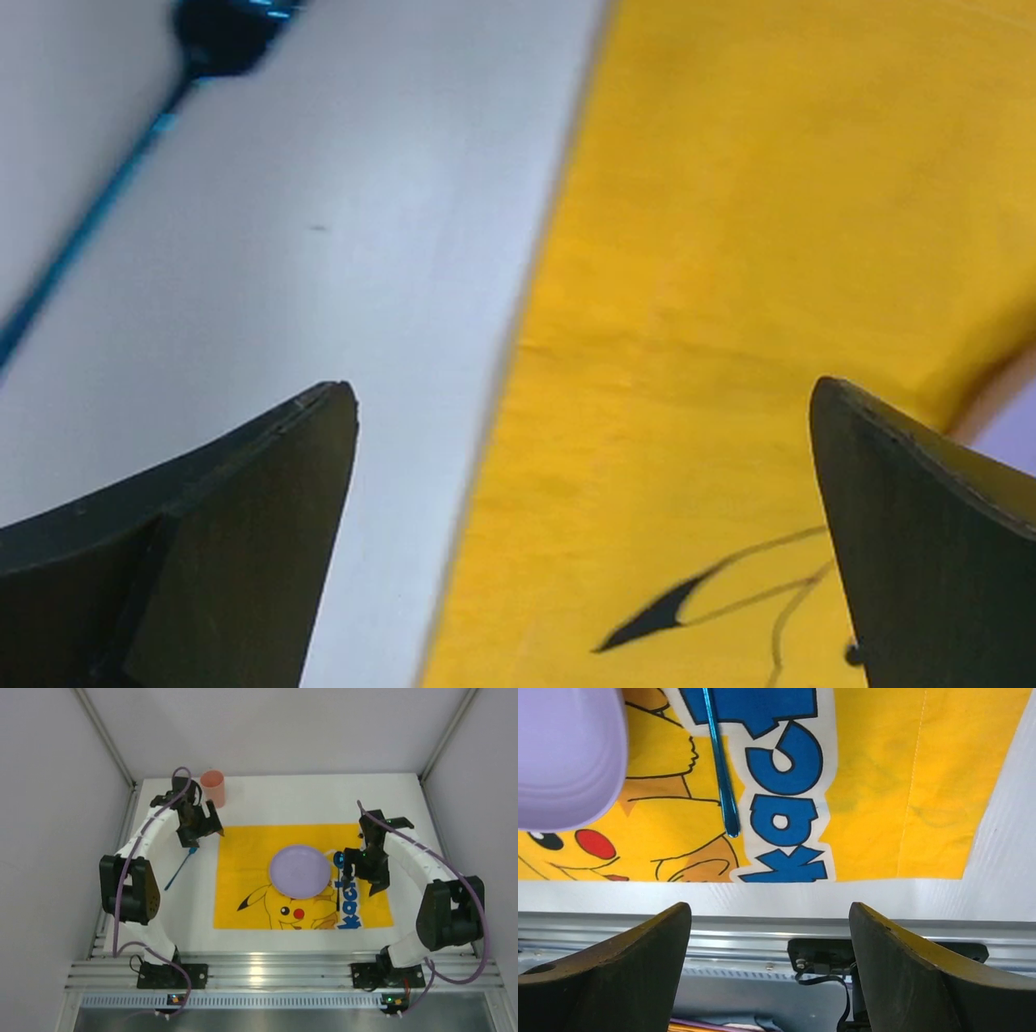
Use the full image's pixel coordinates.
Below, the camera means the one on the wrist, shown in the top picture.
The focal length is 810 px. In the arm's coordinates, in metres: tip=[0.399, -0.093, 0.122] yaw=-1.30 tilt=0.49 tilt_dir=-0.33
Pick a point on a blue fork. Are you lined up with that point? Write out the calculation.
Blue fork: at (104, 205)
Where the gripper would land: (481, 212)
Gap right in the image ≈ -0.098 m
Gap up in the image ≈ 0.012 m
Image right, in the arm's axes = (cos(yaw), sin(yaw)) = (cos(-1.30), sin(-1.30)) = (0.267, -0.964)
Image up, in the arm's axes = (-sin(yaw), cos(yaw)) = (0.964, 0.267)
Move = gap right × image right + gap up × image up = -0.098 × (0.267, -0.964) + 0.012 × (0.964, 0.267) = (-0.015, 0.098) m
Goal = tip + move = (0.399, -0.093) + (-0.015, 0.098) = (0.384, 0.005) m
Length of the move = √((-0.015)² + 0.098²) = 0.099 m
Lined up (within 0.02 m)? 0.099 ≥ 0.02, so no
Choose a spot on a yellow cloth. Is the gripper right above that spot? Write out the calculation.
Yellow cloth: at (837, 212)
Where the gripper would land: (481, 212)
Gap right in the image ≈ 0.116 m
Gap up in the image ≈ -0.011 m
Image right, in the arm's axes = (cos(yaw), sin(yaw)) = (cos(-1.30), sin(-1.30)) = (0.267, -0.964)
Image up, in the arm's axes = (-sin(yaw), cos(yaw)) = (0.964, 0.267)
Move = gap right × image right + gap up × image up = 0.116 × (0.267, -0.964) + (-0.011) × (0.964, 0.267) = (0.020, -0.115) m
Goal = tip + move = (0.399, -0.093) + (0.020, -0.115) = (0.419, -0.208) m
Length of the move = √(0.020² + (-0.115)²) = 0.117 m
Lined up (within 0.02 m)? 0.117 ≥ 0.02, so no
